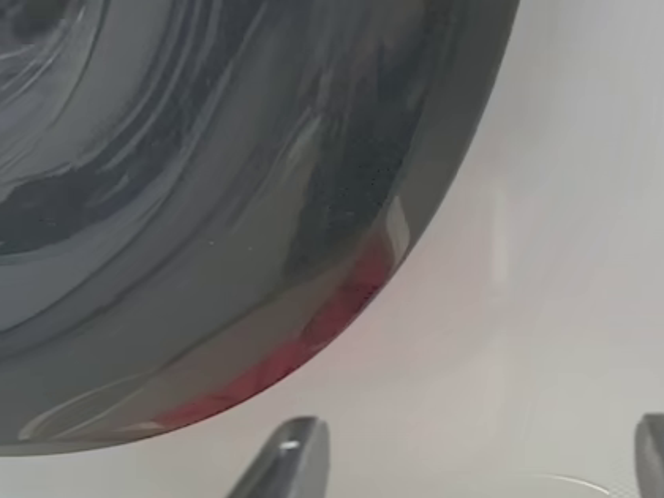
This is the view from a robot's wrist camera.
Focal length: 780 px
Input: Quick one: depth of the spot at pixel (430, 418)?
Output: Its depth is about 350 millimetres.
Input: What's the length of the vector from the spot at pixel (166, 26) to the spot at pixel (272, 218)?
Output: Around 60 millimetres, point to point.
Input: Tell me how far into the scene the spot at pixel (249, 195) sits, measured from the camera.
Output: That's 263 millimetres.
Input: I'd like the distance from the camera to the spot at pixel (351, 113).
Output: Approximately 236 millimetres.
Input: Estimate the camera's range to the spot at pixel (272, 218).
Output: That's 262 millimetres.
